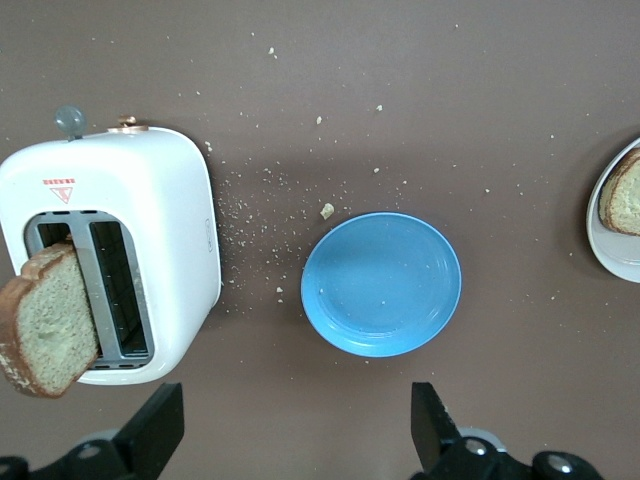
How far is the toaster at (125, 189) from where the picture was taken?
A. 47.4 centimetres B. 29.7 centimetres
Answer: B. 29.7 centimetres
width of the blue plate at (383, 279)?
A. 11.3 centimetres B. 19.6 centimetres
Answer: B. 19.6 centimetres
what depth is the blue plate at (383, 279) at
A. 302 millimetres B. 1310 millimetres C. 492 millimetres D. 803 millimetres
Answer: C. 492 millimetres
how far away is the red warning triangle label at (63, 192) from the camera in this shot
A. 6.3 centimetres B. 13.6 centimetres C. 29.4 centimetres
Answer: C. 29.4 centimetres
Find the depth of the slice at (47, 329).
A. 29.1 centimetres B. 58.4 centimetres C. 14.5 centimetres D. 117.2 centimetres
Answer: A. 29.1 centimetres
